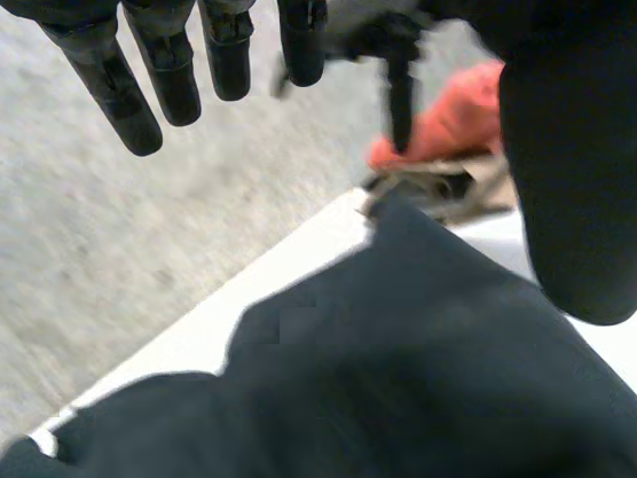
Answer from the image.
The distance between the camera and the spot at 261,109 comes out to 82.6 centimeters.
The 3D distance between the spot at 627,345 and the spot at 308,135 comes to 67.6 centimeters.
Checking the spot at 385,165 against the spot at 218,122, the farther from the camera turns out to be the spot at 218,122.
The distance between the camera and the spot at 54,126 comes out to 61.4 centimeters.
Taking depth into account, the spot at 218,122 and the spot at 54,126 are 25.0 centimeters apart.
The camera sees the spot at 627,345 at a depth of 32.5 centimeters.
